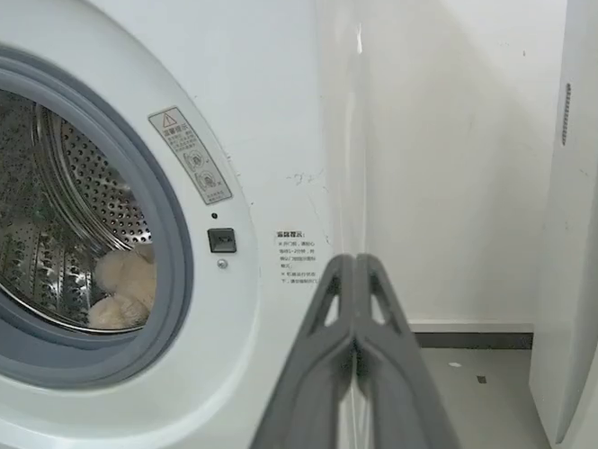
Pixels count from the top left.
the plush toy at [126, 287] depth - 64.3 cm
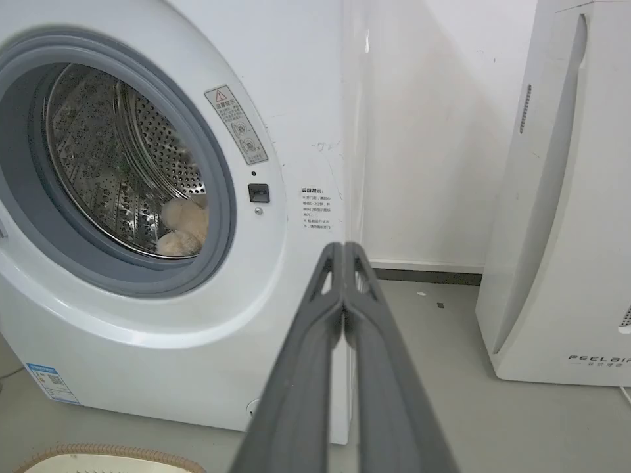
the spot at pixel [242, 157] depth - 35.6 cm
